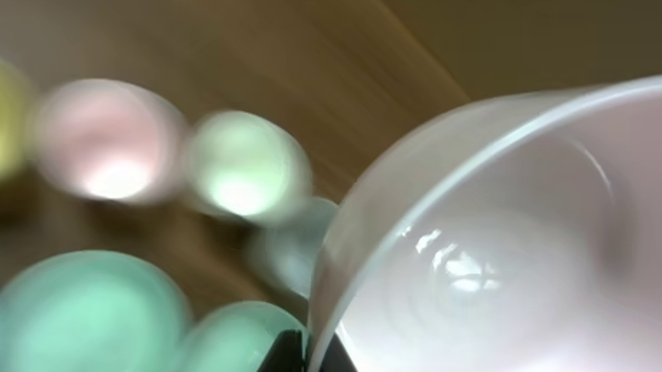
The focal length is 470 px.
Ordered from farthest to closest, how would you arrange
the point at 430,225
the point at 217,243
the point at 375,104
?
the point at 375,104
the point at 217,243
the point at 430,225

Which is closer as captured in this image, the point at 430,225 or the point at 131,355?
the point at 430,225

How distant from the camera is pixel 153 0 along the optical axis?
1.316 feet

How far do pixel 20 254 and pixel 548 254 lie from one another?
337mm

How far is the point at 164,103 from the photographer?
1.280 feet

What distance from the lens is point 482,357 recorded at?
134 mm

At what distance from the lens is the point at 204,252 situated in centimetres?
38.6

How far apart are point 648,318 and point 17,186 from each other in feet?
1.209

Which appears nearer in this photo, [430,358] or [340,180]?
[430,358]

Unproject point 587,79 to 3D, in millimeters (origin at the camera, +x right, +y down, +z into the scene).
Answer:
(280, -117, 517)

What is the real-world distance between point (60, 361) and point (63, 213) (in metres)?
0.106

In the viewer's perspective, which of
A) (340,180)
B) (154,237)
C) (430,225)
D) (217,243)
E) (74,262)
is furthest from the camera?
(340,180)

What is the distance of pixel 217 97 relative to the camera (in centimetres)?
41.7

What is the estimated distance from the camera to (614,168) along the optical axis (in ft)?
0.395

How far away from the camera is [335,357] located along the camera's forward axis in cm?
7.8

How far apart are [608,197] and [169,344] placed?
1.074 feet

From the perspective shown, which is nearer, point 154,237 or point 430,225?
point 430,225

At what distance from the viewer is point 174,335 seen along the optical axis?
1.140ft

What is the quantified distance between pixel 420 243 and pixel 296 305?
0.319 metres

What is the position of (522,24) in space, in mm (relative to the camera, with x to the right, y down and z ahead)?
(204, -172, 502)

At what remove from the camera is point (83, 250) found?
1.107 ft

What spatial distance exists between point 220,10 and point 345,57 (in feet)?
0.473

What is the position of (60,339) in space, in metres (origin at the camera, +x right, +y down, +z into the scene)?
(-0.193, 0.110, 0.319)
